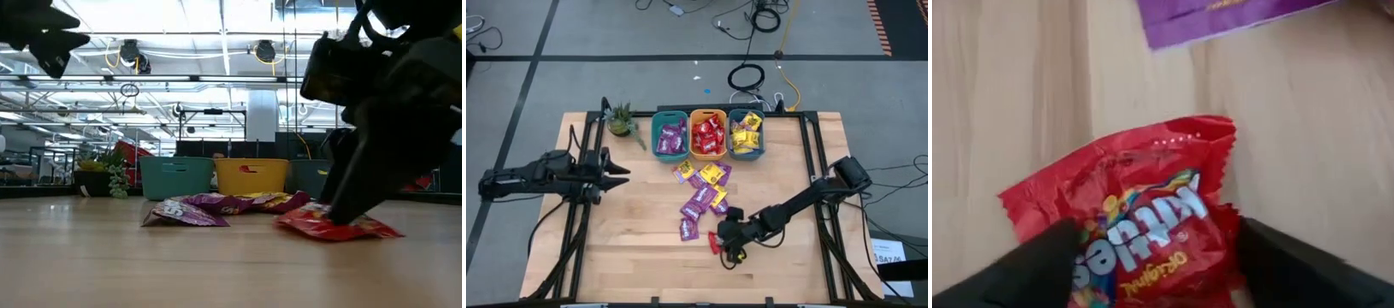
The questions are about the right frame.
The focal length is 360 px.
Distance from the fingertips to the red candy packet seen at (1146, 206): two centimetres.
